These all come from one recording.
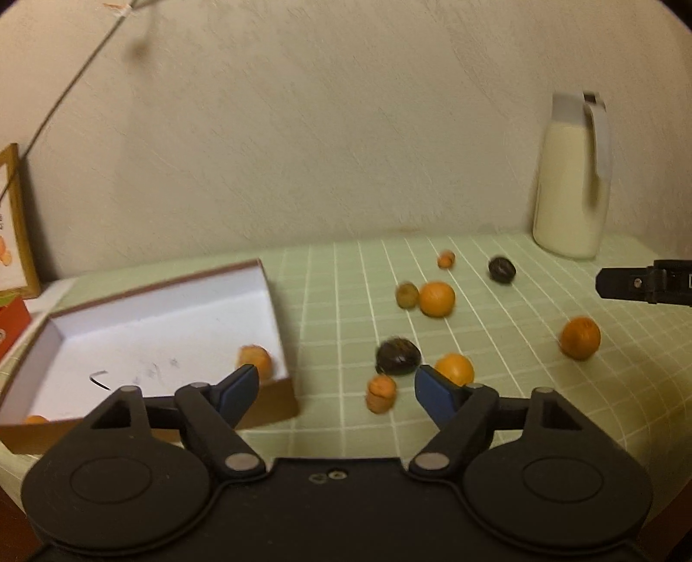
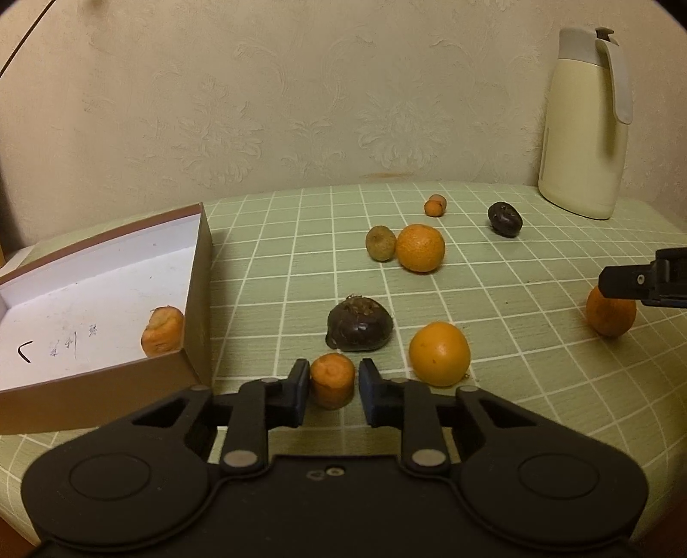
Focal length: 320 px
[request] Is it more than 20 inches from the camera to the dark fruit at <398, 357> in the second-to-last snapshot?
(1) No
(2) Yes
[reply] (1) No
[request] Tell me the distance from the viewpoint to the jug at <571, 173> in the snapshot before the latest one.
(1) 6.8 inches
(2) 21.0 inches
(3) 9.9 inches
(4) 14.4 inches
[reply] (4) 14.4 inches
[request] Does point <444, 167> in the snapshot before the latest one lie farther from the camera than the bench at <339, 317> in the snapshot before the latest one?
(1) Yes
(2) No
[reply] (1) Yes
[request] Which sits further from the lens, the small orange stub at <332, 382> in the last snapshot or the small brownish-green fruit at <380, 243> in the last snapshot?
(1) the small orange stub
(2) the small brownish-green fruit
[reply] (2) the small brownish-green fruit
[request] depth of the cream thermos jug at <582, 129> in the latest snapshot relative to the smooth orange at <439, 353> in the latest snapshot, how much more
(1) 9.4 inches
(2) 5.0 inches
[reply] (2) 5.0 inches
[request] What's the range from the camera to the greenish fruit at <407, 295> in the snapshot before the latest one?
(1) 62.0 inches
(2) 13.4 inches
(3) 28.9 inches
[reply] (2) 13.4 inches
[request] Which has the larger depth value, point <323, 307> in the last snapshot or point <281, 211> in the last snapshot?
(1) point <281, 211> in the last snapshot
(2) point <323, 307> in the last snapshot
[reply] (1) point <281, 211> in the last snapshot
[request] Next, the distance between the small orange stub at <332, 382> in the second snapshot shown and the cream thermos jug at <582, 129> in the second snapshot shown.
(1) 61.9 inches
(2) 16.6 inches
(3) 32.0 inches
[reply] (2) 16.6 inches
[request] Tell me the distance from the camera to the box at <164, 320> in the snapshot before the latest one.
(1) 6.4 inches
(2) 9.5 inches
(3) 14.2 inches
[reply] (3) 14.2 inches
